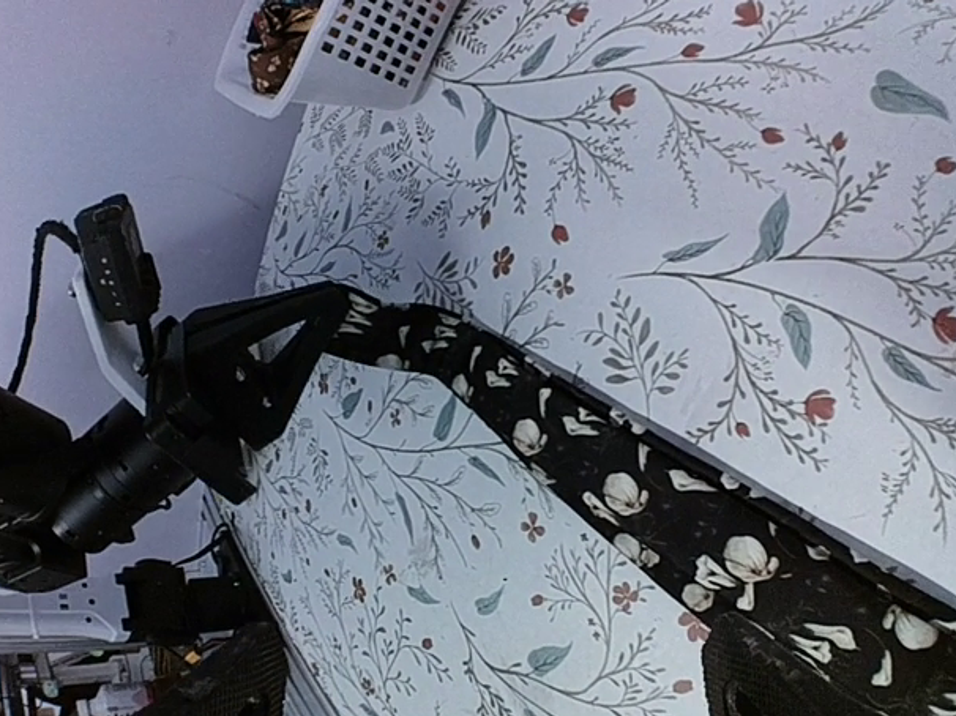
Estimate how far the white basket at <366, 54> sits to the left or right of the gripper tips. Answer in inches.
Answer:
left: 3.0 inches
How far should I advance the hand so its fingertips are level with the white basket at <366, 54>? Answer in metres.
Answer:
0.296 metres
